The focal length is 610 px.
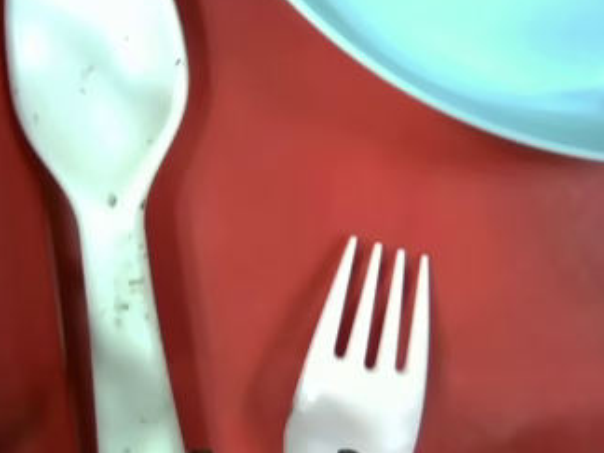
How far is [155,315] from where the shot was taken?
113 mm

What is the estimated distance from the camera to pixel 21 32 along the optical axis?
0.109 m

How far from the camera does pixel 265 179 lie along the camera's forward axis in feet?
0.404

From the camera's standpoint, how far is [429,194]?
0.125 m

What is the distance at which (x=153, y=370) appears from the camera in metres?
0.112

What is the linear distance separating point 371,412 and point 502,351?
0.031 metres

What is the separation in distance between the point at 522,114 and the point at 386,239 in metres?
0.035

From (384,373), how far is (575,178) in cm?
5.6

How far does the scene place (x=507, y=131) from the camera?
11.5 centimetres

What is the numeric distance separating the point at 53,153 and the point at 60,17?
0.080 ft

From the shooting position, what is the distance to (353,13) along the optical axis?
0.392ft

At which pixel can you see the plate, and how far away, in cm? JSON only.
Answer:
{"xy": [558, 43], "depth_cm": 11.9}

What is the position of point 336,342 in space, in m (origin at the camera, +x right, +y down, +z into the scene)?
(0.007, 0.024, 0.125)

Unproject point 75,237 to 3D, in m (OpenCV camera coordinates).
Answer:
(-0.045, 0.002, 0.118)

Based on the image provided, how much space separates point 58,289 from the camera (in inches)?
4.65
